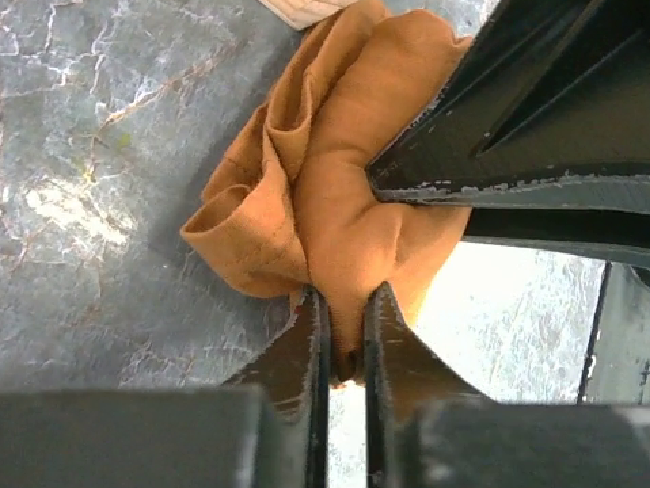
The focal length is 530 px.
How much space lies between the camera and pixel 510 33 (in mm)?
125

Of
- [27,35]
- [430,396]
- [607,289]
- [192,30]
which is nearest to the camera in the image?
[430,396]

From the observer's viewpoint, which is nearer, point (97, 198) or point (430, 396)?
point (430, 396)

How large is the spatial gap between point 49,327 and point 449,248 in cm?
10.1

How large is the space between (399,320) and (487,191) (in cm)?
3.6

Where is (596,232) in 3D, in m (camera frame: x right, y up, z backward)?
(0.067, 0.003, -0.128)

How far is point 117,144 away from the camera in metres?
0.134

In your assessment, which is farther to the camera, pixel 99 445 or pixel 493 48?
pixel 493 48

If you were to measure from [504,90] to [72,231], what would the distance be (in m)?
0.108

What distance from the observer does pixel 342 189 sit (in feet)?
0.468

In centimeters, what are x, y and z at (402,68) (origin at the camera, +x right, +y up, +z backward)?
(2.2, 5.1, -15.1)

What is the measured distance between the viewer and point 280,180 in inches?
5.29

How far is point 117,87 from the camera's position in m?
0.134

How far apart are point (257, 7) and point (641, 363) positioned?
0.985 ft

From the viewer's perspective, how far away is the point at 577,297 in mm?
274

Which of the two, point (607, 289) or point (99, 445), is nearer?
point (99, 445)

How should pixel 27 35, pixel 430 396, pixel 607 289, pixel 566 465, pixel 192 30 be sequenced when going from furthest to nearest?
pixel 607 289 > pixel 192 30 > pixel 27 35 > pixel 430 396 > pixel 566 465

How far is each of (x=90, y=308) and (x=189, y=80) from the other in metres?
0.065

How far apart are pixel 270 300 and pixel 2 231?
2.78 inches

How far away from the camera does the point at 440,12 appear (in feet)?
0.693

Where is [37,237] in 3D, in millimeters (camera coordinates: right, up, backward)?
(-64, 1, -123)

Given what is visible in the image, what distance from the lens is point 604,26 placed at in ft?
0.341

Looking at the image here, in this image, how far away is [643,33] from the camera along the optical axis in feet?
0.341
